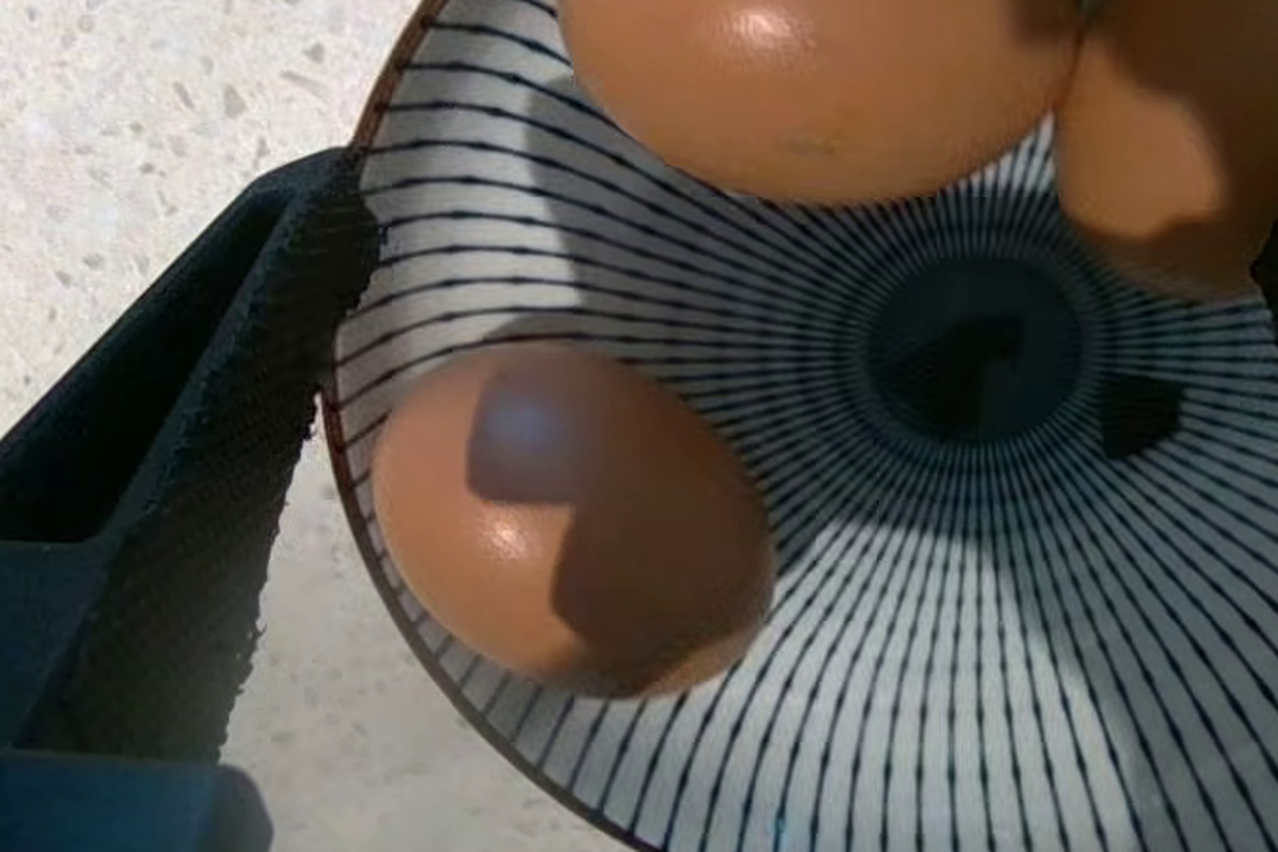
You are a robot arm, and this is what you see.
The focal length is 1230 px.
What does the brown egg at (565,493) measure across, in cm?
5.7
